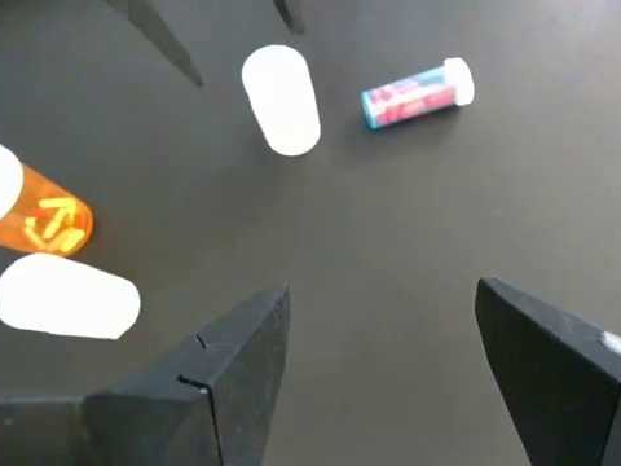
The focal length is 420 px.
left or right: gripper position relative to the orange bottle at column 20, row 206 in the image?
right
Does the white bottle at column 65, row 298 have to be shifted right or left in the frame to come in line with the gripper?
right
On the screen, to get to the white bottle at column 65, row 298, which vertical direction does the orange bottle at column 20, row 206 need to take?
down
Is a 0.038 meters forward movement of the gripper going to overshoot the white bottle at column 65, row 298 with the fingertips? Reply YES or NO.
NO
